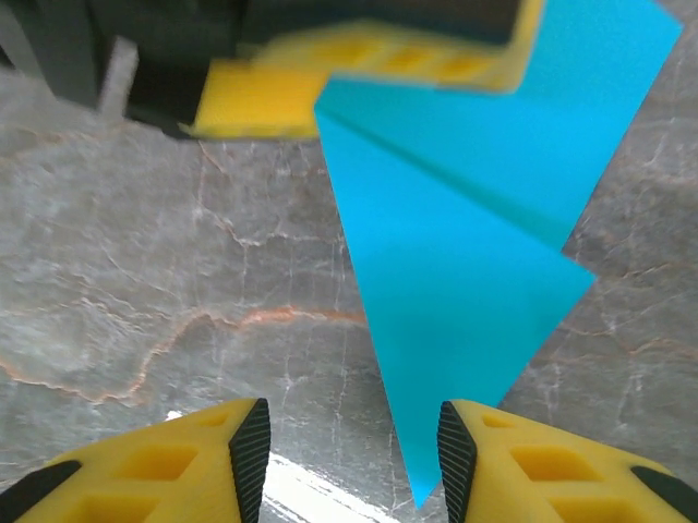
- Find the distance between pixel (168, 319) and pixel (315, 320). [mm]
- Approximately 61 mm.
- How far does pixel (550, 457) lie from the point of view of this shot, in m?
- 0.071 m, roughly.
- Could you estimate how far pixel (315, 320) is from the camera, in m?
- 0.158 m from the camera.
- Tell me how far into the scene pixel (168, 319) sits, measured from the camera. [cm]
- It's about 17.0 cm away.
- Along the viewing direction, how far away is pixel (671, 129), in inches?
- It's 5.7 in away.
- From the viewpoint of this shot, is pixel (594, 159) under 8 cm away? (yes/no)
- No
